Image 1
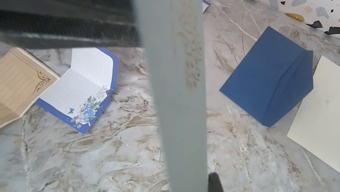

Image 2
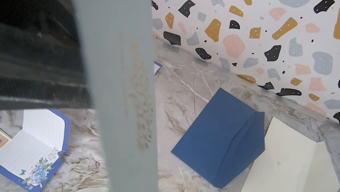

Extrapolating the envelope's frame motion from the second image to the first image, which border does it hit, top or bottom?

top

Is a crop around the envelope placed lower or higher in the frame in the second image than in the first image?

lower

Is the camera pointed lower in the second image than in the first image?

no

